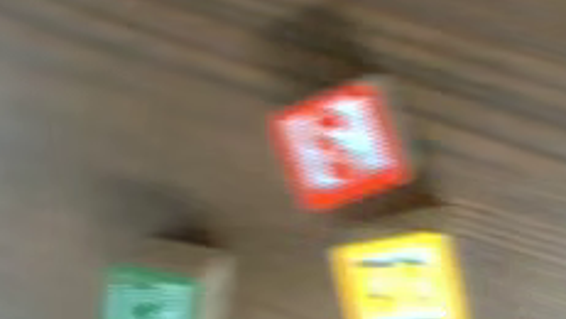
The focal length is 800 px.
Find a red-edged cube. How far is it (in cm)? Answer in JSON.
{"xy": [341, 143], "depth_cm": 22.6}
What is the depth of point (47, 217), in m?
0.287
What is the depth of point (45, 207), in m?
0.287
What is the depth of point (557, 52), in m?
0.238
